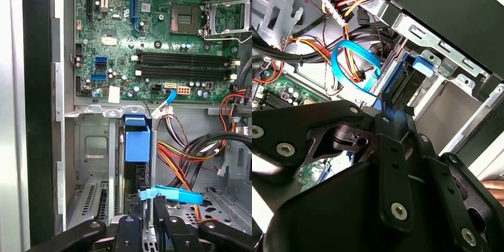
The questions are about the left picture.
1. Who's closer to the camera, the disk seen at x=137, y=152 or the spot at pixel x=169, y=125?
It's the disk seen at x=137, y=152.
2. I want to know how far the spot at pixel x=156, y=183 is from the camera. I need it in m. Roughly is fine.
Approximately 0.34 meters.
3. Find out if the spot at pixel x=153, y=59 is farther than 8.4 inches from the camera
yes
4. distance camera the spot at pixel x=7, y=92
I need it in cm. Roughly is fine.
Maybe 32 centimeters.
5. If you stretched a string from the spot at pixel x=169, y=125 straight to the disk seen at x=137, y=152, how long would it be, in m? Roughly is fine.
I get 0.14 meters.
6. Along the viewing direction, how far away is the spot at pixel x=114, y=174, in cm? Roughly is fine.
Estimated at 18 centimeters.
